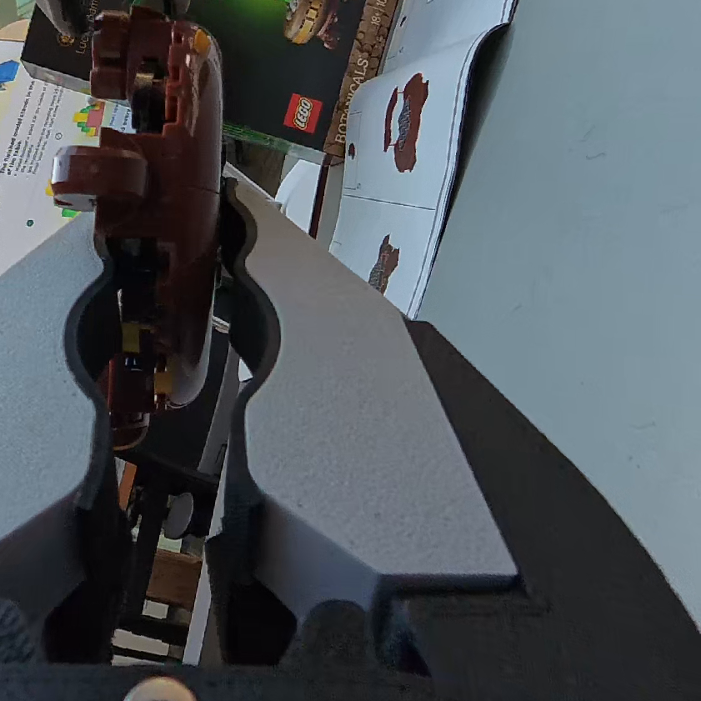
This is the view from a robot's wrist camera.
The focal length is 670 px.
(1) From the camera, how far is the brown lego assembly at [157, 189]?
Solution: 97 millimeters
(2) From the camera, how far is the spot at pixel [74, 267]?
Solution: 98 millimeters
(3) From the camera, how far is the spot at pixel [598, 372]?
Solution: 235 millimeters
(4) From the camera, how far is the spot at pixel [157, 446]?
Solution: 1321 millimeters
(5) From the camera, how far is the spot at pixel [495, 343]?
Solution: 289 millimeters
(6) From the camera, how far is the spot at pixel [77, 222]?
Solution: 108 millimeters
